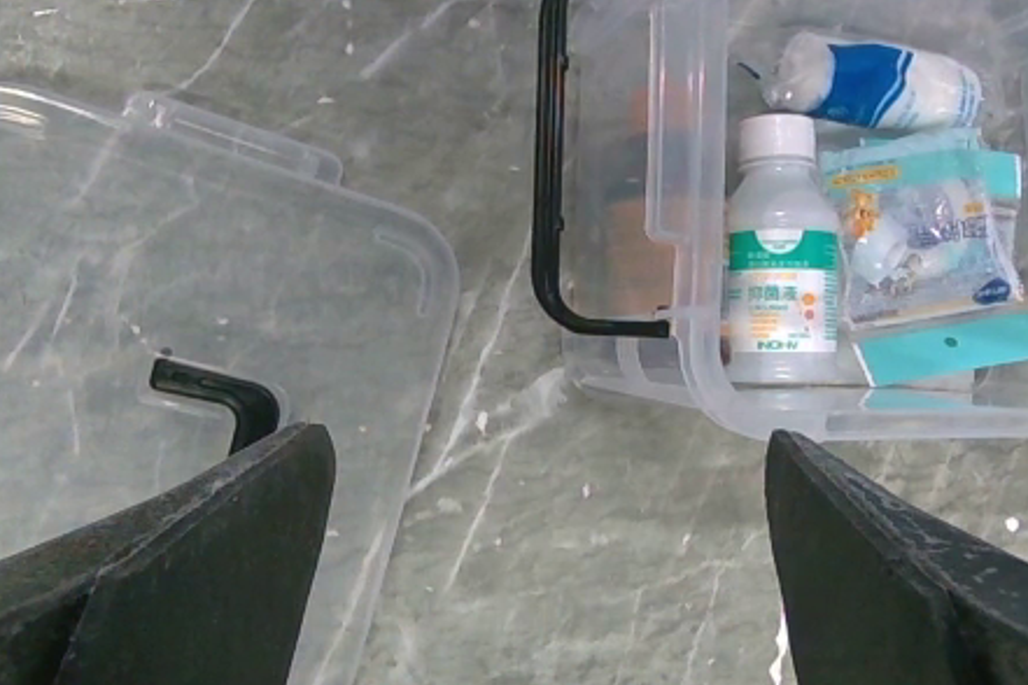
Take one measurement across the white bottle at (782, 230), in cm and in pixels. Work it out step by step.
Real span ≈ 10.0 cm
Opposite edges: (782, 115), (782, 385)
Span in the image = 385 - 115 = 270 px
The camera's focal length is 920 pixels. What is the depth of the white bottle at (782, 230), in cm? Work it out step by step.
Distance from the camera = focal length · real span / span in the image = 920 · 10.0 / 270 = 34.1 cm
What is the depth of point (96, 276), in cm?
29.2
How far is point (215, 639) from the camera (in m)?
0.110
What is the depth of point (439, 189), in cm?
33.0
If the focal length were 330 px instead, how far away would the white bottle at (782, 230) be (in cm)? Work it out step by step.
Distance from the camera = focal length · real span / span in the image = 330 · 10.0 / 270 = 12.2 cm
